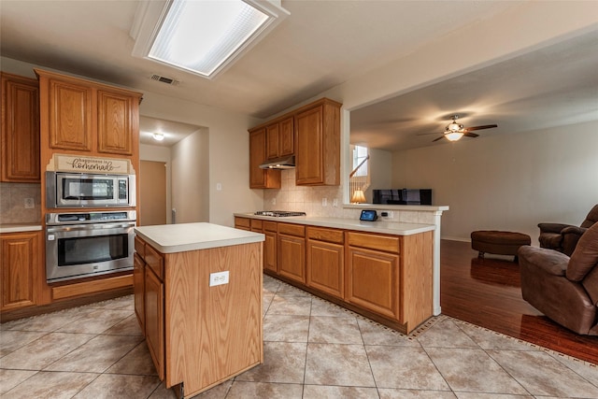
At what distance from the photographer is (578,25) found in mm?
1701

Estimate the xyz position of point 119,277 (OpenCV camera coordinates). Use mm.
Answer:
(-2036, 878, 2914)

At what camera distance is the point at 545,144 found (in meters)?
5.61

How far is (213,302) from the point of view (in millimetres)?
1542

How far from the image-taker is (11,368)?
173cm

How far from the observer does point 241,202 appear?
4543mm

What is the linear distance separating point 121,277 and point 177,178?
133 inches

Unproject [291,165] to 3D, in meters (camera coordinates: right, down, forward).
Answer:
(-0.11, -0.48, 3.71)

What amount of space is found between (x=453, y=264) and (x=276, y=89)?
4.06m

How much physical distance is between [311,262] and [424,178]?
595cm

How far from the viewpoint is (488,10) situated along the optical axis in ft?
6.60

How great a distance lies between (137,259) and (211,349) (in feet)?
3.21

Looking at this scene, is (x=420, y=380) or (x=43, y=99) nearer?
(x=420, y=380)

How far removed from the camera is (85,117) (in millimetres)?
2732

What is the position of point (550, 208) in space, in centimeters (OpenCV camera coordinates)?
(542, 20, 554)

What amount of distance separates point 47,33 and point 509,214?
8357mm

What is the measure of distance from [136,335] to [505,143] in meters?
7.80

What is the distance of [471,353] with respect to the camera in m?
1.89

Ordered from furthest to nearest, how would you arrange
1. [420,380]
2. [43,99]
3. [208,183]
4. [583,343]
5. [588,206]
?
1. [588,206]
2. [208,183]
3. [43,99]
4. [583,343]
5. [420,380]

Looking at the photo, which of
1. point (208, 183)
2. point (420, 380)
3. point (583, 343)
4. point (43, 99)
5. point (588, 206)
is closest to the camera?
point (420, 380)

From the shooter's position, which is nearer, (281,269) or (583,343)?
(583,343)

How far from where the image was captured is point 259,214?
402 cm

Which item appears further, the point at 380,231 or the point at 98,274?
the point at 98,274
